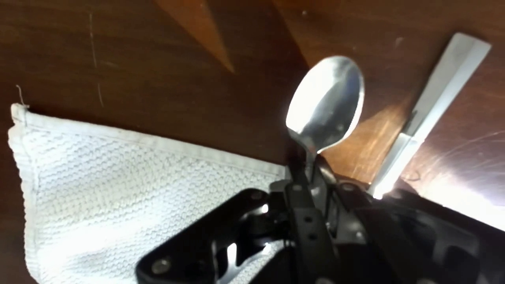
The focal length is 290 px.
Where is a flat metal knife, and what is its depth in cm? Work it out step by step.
Position in the image: (446, 85)
Edges: (370, 187), (475, 37)
Apparent size = sqrt((475 - 370)**2 + (187 - 37)**2) = 183 px
Physical size ~ 9.3 cm
Distance = focal length * physical size / apparent size = 290 * 9.3 / 183 = 14.7 cm
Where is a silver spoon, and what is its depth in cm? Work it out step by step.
Position in the image: (327, 102)
Edges: (295, 91), (348, 135)
Apparent size = sqrt((348 - 295)**2 + (135 - 91)**2) = 69 px
Physical size ~ 3.4 cm
Distance = focal length * physical size / apparent size = 290 * 3.4 / 69 = 14.3 cm
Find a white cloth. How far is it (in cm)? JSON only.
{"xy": [130, 189], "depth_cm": 18.3}
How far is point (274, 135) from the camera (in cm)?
16.3
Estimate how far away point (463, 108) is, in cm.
14.9
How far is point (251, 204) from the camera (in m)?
0.113
